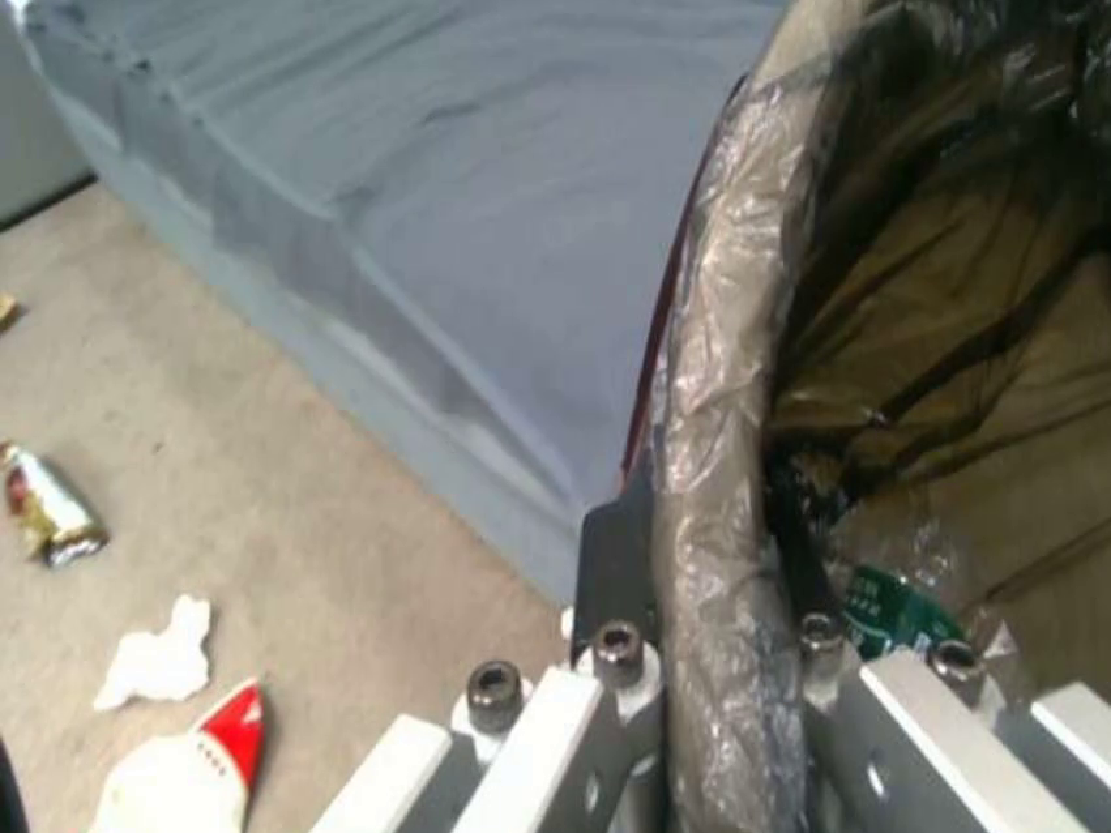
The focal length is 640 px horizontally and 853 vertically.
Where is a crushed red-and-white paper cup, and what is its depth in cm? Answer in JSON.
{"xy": [167, 825], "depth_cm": 52.7}
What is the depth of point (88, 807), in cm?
58.8
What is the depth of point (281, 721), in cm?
61.8
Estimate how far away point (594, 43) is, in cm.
62.3
